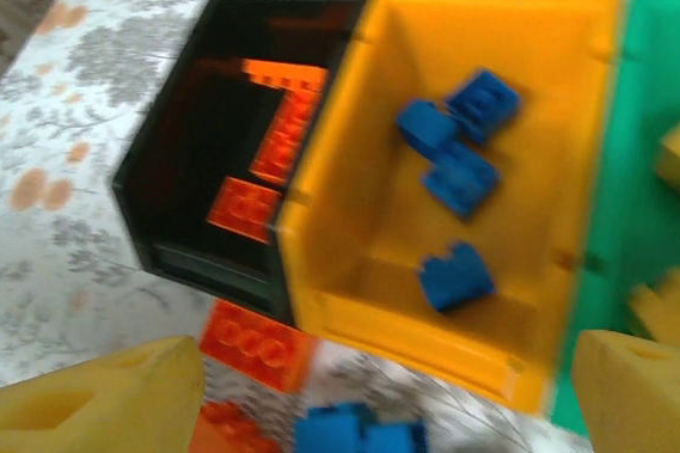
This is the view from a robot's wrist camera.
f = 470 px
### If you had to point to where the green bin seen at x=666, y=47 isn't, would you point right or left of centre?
left

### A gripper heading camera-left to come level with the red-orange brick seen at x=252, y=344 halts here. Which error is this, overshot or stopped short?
stopped short

